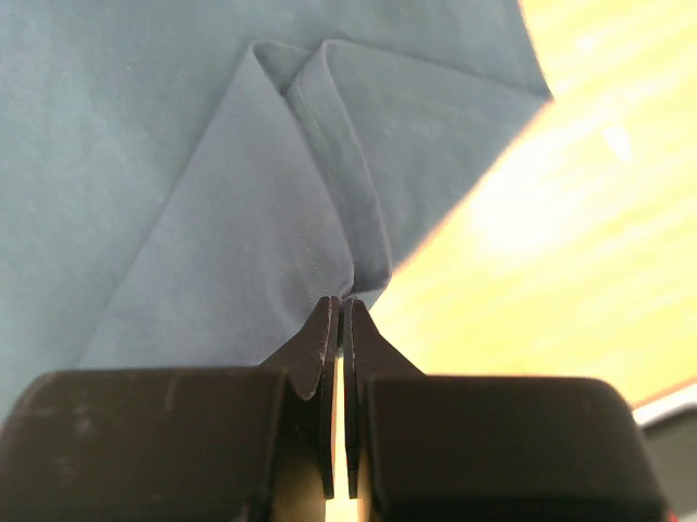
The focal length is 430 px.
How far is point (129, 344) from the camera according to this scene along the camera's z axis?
0.235m

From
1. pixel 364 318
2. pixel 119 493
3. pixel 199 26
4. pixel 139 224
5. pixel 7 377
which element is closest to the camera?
pixel 119 493

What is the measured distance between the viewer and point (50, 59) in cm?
19.2

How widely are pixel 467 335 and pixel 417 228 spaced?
6.9 centimetres

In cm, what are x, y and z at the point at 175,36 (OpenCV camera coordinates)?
(-7.8, -10.1, 18.9)

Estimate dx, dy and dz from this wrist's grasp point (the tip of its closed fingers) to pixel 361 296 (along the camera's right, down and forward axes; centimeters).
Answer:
(0.8, 0.0, 7.1)

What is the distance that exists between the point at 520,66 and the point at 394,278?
0.117 metres

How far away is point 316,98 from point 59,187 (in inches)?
5.33

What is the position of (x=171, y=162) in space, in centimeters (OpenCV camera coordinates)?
(-8.7, -4.8, 20.7)

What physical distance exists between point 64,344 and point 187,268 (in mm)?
88

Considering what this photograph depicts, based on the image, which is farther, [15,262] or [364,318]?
[15,262]

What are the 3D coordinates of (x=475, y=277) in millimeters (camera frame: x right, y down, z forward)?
(66, 9, 225)

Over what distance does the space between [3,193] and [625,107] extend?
305 mm

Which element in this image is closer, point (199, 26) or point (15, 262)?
point (199, 26)

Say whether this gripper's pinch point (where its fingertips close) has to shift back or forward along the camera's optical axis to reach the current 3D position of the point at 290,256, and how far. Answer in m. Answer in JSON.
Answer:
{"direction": "forward", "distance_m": 0.066}

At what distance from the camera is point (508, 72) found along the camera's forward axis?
194 millimetres

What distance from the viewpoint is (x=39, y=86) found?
0.642 ft

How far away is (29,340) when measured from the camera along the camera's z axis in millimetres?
236

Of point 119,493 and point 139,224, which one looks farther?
point 139,224

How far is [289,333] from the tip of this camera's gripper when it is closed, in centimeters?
8.6

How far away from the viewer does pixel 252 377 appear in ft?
0.115

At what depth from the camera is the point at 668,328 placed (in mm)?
235

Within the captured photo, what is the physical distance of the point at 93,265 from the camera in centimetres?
22.3

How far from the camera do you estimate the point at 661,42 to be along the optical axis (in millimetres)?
190

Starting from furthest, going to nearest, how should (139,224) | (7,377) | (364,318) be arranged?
(7,377), (139,224), (364,318)

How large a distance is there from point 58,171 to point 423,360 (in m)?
0.213

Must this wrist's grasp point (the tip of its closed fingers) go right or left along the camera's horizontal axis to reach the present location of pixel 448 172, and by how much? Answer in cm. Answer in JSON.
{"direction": "right", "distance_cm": 5.0}
